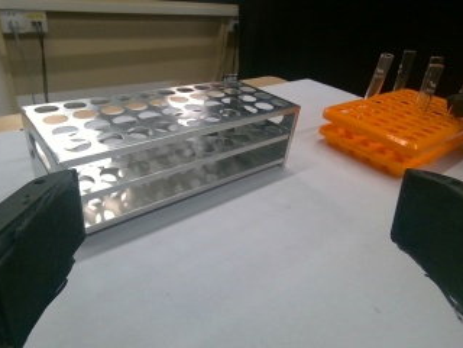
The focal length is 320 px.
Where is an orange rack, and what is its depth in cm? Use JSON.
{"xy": [397, 137], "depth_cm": 34.6}
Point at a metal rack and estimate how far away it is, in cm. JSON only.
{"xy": [155, 145], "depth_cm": 23.7}
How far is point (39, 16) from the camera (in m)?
1.316
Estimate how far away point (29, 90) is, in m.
1.427
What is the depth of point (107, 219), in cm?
24.3
